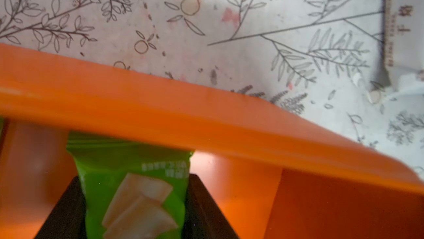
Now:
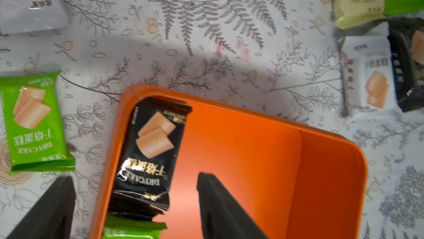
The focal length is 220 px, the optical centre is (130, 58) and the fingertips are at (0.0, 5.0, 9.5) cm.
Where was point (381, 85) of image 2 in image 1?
out of view
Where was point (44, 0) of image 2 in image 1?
out of view
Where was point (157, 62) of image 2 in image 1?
out of view
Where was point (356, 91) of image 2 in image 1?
[417, 37]
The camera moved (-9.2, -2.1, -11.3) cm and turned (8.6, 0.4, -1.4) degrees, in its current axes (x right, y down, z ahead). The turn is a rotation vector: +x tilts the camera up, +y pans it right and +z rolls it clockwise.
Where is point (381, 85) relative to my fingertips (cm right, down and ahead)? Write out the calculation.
Match in image 1: out of view, so can't triangulate
Estimated depth ~ 21.1 cm
Right of the camera ~ 24.1 cm
Down from the camera ~ 2.4 cm
Offset = (right, down, depth) - fingertips = (24.1, 2.4, 21.1) - (0.0, 5.0, 9.5) = (24.1, -2.6, 11.6) cm
Between the fingers? no
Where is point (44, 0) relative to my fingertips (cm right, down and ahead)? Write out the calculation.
Match in image 1: out of view, so can't triangulate
Estimated depth ~ 18.0 cm
Right of the camera ~ -7.0 cm
Down from the camera ~ -4.4 cm
Offset = (right, down, depth) - fingertips = (-7.0, -4.4, 18.0) - (0.0, 5.0, 9.5) = (-7.0, -9.4, 8.5) cm
Between the fingers? no
